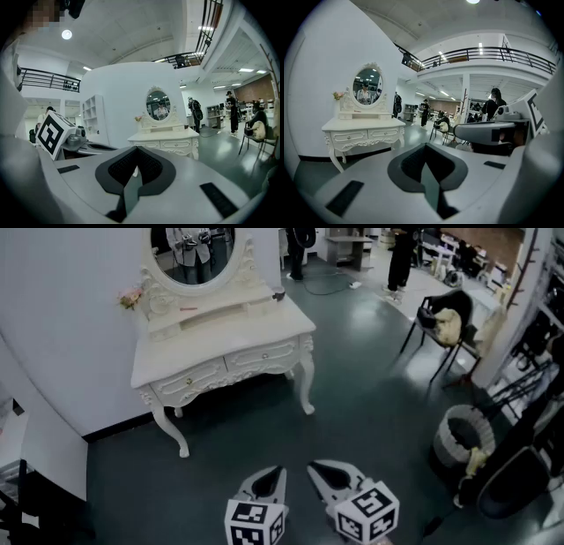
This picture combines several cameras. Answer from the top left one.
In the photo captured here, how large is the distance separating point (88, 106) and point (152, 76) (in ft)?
6.689

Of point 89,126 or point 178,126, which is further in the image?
point 89,126

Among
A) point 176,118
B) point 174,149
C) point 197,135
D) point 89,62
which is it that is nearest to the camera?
point 197,135

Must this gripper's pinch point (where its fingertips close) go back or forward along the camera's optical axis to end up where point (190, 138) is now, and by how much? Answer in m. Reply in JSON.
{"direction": "forward", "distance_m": 0.517}

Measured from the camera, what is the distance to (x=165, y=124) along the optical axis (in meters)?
1.123

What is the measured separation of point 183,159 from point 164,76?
137.8 cm

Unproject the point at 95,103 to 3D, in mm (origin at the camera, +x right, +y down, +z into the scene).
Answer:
(-1194, -294, 1611)

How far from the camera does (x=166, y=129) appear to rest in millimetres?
1062

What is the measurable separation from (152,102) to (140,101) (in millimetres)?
241

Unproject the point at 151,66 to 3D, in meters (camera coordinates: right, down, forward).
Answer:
(0.269, -0.981, 1.211)

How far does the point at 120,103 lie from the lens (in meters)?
1.542

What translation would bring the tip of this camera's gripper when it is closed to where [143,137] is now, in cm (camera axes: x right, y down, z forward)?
(7.4, 30.4, 84.9)

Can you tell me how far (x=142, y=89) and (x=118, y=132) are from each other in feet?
3.788

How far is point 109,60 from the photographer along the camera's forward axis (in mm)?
3473

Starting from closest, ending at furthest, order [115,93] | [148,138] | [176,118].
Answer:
[148,138]
[176,118]
[115,93]

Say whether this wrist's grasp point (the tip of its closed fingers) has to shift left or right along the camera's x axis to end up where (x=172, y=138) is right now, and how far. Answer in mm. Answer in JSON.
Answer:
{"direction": "right", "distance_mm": 408}

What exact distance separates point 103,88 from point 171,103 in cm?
190.1

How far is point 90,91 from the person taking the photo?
2.110 metres

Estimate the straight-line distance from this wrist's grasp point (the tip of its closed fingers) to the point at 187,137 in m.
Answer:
0.803

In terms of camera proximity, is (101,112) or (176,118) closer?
(176,118)

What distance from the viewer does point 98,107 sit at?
1.680m

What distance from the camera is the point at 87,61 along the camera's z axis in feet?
8.677

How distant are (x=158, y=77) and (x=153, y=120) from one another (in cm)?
83.0

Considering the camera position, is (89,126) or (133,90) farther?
(89,126)

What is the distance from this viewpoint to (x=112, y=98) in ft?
5.395

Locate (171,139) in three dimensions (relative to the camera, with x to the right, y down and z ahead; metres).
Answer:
(0.388, 0.306, 0.715)

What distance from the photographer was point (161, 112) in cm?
119.2
